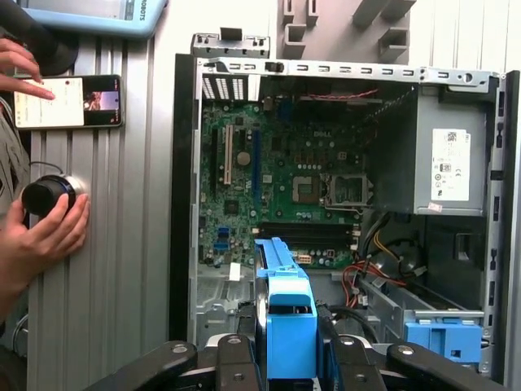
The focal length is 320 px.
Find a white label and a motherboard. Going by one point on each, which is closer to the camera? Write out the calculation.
White label: at (451, 142), depth ≈ 34.8 cm
Motherboard: at (282, 175), depth ≈ 48.3 cm
Compare the depths: 34.8 < 48.3
Closer: white label
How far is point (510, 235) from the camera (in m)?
0.338
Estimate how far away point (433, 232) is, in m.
0.481
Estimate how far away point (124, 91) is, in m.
0.488
